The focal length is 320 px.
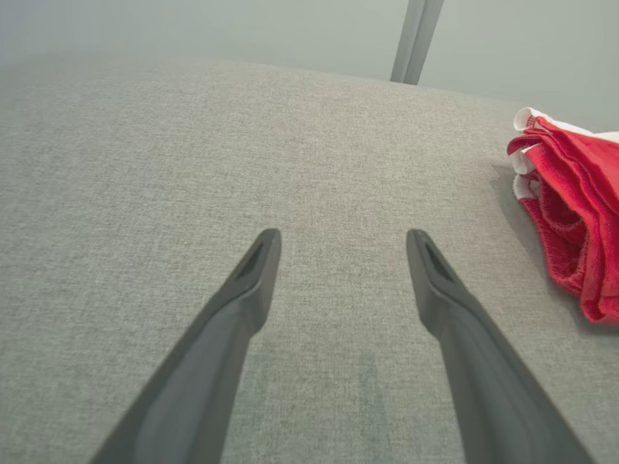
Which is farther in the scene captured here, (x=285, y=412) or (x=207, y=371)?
(x=285, y=412)

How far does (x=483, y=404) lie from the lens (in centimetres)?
6.0

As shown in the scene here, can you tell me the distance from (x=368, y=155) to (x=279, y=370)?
0.168 m

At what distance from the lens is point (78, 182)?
196mm

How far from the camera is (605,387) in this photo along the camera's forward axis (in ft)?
0.458

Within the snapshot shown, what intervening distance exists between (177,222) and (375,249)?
0.112m

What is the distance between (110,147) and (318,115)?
0.162 m

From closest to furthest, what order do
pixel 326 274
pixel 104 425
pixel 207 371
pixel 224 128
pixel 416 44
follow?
pixel 207 371, pixel 104 425, pixel 326 274, pixel 224 128, pixel 416 44

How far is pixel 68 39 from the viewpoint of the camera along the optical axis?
62.4 cm

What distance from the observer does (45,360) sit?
132 millimetres

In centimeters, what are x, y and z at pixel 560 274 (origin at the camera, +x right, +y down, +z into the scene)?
(14.7, 2.5, 17.3)

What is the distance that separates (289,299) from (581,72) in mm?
869

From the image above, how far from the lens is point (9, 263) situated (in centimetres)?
15.6

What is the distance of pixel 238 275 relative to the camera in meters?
0.089

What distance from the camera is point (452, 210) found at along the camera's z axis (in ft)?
0.675

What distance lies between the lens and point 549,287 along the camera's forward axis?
17.1cm

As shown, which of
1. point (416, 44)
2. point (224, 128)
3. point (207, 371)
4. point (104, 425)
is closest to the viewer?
point (207, 371)

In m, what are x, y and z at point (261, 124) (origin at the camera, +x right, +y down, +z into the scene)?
(-0.038, -0.088, 0.259)

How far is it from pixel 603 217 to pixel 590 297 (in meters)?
0.045

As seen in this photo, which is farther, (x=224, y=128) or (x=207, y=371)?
(x=224, y=128)

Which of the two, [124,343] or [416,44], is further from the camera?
[416,44]

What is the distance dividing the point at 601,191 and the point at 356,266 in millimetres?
149

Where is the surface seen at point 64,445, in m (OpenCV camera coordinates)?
(-0.087, 0.076, 0.115)
